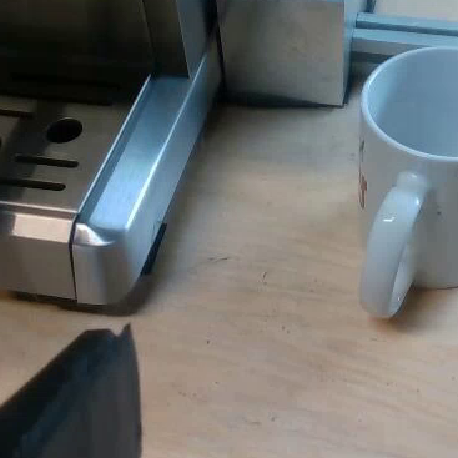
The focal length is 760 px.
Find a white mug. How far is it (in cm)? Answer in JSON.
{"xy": [449, 176], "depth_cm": 33.3}
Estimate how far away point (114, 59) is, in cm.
43.9
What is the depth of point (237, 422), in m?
0.350
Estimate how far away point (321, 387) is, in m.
0.360
